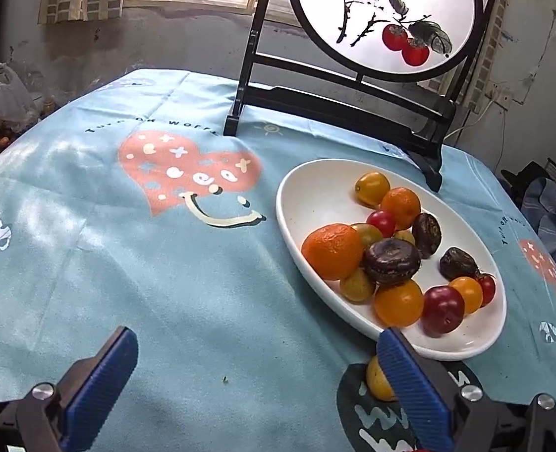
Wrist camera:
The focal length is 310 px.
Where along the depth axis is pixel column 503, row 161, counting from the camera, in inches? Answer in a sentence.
Pixel column 503, row 161 lies at roughly 44.1 in from the camera.
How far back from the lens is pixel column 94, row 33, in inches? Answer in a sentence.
In this image, the depth of pixel column 94, row 33 is roughly 32.6 in.
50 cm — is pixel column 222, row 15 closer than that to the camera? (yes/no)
no
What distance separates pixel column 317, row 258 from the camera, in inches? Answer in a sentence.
The z-distance from the camera to pixel column 317, row 258 is 8.0 in.
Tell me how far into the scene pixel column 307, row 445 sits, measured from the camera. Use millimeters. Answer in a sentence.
In this image, the depth of pixel column 307, row 445 is roughly 143 mm.
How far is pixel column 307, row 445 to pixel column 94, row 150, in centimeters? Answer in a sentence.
The direct distance between pixel column 307, row 445 and pixel column 94, row 150 works out to 32.0 cm.
